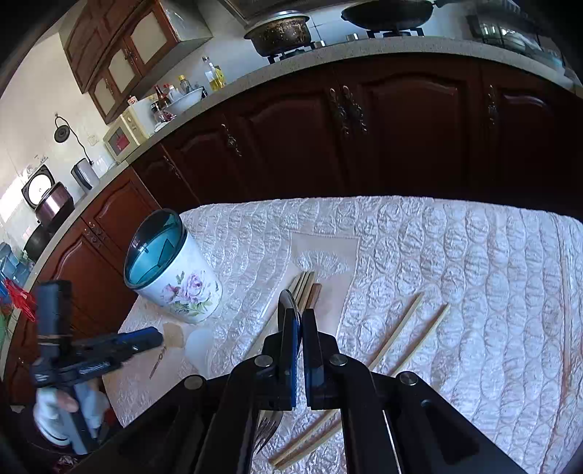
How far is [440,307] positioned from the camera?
0.649 ft

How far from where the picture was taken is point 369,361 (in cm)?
19.6

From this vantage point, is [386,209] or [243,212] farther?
[243,212]

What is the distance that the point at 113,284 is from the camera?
0.957 meters

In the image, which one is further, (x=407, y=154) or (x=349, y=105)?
(x=407, y=154)

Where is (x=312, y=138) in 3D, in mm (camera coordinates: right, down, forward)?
(56, -372, 618)

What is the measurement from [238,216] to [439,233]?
0.306 meters

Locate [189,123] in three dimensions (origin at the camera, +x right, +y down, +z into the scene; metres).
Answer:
(-0.400, -0.522, 0.678)

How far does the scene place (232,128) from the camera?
26.15 inches

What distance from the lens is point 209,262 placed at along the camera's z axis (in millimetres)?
385

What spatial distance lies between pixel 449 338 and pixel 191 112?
3.017 feet

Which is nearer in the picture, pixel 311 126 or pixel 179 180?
pixel 311 126

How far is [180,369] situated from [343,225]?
11.78 inches

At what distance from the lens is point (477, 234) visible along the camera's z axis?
191 mm

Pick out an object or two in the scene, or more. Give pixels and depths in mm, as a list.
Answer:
- fork (268, 427): 181 mm
- floral holder (175, 270): 244 mm

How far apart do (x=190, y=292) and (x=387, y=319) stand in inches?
9.55

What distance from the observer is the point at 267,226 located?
1.115 feet

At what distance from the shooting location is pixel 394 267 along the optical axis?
241 mm
